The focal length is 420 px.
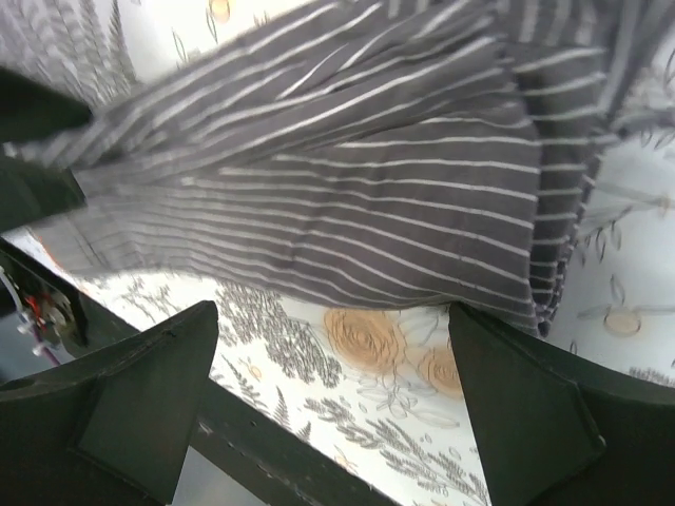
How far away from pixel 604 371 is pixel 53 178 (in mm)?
156

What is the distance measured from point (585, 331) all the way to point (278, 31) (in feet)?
0.450

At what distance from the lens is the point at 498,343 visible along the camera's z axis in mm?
106

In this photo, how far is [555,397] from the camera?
0.078 m

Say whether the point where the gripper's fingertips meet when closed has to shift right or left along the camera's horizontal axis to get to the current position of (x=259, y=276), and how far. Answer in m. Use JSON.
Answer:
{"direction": "left", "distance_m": 0.033}

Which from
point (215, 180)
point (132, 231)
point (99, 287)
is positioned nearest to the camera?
point (215, 180)

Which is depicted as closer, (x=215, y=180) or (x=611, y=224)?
(x=611, y=224)

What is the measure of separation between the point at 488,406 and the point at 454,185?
62 mm

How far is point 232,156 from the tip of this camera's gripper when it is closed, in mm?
68

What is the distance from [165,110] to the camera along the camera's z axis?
16.4 cm

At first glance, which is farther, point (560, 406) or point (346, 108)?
point (346, 108)

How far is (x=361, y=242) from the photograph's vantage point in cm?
14.1

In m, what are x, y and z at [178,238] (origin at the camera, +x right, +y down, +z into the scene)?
(-0.075, -0.009, 0.195)

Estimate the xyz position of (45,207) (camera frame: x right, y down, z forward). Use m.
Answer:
(-0.090, -0.016, 0.127)

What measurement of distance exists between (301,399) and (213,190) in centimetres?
13.1

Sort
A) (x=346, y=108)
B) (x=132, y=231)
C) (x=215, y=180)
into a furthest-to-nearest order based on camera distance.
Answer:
1. (x=132, y=231)
2. (x=215, y=180)
3. (x=346, y=108)

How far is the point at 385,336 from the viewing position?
0.177 m

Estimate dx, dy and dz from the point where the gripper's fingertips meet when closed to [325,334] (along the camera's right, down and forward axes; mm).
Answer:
(-5, 18, 48)

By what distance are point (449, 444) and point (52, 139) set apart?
0.782 feet

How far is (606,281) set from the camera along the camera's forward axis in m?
0.120

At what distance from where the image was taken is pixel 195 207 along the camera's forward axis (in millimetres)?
177

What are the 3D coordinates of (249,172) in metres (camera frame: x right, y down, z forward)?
(-0.033, -0.032, 0.155)

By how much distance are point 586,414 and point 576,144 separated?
0.215ft

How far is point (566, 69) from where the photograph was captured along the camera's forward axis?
9.6 cm

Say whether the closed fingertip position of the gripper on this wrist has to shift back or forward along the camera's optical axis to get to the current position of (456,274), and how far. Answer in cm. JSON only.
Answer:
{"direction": "back", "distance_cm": 2.4}

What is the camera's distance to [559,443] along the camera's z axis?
77 millimetres
